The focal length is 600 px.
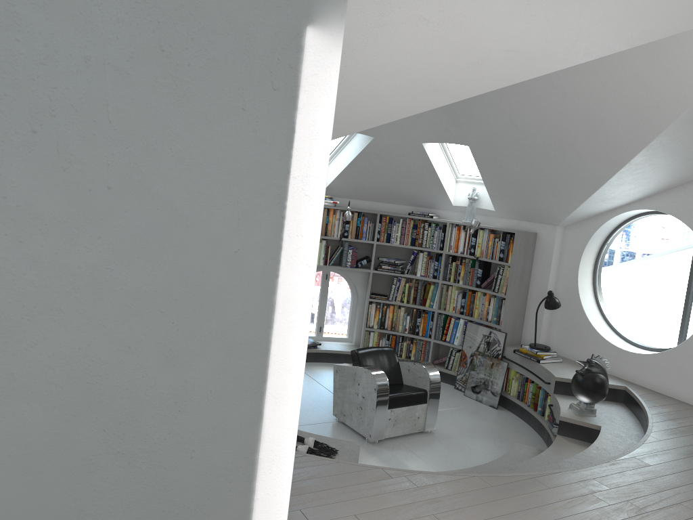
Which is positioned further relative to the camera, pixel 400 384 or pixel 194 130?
pixel 400 384

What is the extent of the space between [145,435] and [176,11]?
1.47 meters

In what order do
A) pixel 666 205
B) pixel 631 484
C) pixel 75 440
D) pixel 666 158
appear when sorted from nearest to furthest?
pixel 75 440, pixel 631 484, pixel 666 158, pixel 666 205

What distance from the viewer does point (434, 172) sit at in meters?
7.27

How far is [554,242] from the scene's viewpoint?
6916mm

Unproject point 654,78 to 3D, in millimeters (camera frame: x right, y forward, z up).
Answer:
(2101, 4089, 1111)

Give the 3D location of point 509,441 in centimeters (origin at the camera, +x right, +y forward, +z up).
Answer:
(163, 601, -199)

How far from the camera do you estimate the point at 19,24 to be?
177cm

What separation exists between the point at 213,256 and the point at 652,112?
364 cm

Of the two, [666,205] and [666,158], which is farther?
[666,205]

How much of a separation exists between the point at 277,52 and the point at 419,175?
5345mm

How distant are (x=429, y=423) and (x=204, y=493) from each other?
3.98 m

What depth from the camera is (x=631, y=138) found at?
15.7ft

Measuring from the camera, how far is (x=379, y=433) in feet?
18.2

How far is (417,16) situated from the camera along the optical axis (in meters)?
2.85

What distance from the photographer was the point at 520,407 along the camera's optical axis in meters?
6.71

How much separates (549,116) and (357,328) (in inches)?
163

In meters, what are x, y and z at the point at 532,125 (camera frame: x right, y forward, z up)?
(1.70, 5.45, 1.06)

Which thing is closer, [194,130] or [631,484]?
[194,130]

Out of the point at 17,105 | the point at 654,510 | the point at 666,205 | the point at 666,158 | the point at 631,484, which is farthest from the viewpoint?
the point at 666,205

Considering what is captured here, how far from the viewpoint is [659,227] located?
33682 mm

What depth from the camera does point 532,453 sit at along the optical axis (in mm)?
5332

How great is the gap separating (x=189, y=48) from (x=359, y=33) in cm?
115
